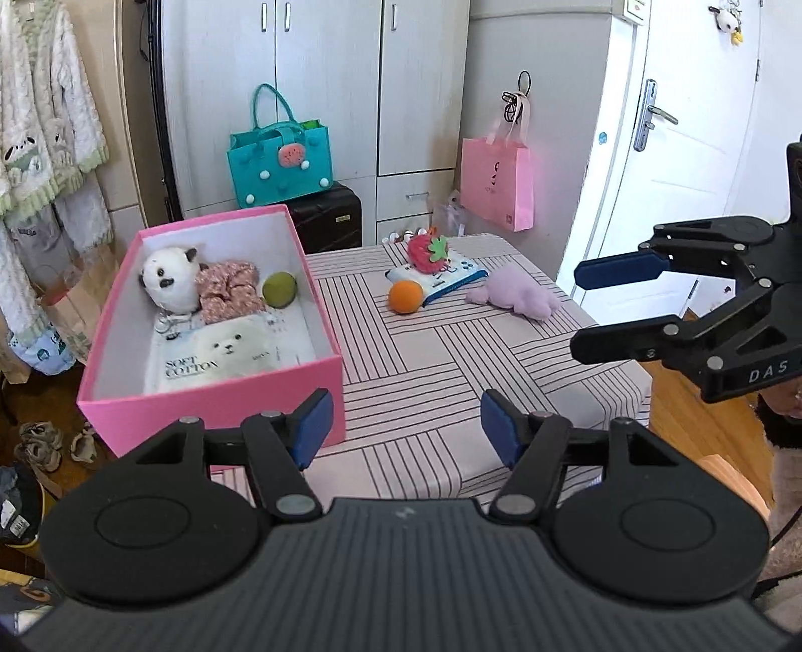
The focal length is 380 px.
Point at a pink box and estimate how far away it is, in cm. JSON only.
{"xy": [124, 370], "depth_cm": 27.6}
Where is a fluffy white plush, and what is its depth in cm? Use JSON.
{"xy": [168, 275], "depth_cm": 36.5}
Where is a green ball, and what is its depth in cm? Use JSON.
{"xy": [279, 288], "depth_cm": 43.8}
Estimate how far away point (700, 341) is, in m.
0.112
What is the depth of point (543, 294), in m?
0.462
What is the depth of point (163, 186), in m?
1.169
